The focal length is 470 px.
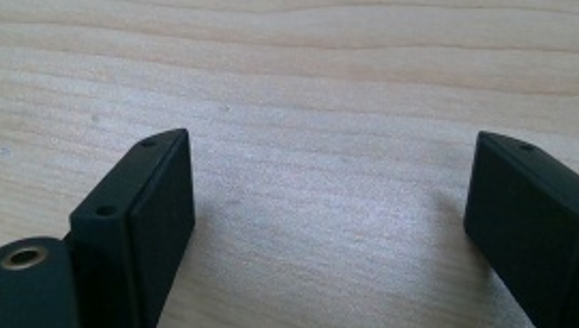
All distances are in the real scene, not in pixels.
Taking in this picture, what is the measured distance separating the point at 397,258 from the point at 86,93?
0.088 m

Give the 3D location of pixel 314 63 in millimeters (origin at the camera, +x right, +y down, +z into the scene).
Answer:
(7, -27, 126)

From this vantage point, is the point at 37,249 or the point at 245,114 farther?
the point at 245,114

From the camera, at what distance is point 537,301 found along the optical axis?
7.4 cm

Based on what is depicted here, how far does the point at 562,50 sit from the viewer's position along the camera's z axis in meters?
0.129

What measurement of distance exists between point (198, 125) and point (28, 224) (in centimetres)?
4.4

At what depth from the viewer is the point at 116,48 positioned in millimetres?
128

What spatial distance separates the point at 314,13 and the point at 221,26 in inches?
1.06

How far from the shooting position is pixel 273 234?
0.103 metres

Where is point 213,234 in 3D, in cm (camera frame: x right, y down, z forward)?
(-1.7, 1.6, 10.3)

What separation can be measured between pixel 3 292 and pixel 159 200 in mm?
25

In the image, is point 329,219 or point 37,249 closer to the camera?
point 37,249

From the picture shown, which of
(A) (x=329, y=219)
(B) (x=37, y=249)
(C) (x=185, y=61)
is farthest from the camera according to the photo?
(C) (x=185, y=61)

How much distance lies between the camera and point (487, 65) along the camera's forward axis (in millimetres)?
126

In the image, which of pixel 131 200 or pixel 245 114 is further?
pixel 245 114

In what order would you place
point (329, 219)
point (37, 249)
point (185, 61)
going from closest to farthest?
point (37, 249), point (329, 219), point (185, 61)

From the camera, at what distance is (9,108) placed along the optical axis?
0.391 feet

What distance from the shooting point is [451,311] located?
9.6 centimetres

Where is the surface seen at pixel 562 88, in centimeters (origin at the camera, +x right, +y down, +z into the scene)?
(7.3, -2.0, 12.3)

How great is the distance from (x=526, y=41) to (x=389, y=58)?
0.133 ft

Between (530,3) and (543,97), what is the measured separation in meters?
0.035

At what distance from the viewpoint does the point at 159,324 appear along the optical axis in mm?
95

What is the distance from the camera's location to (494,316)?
9.5cm
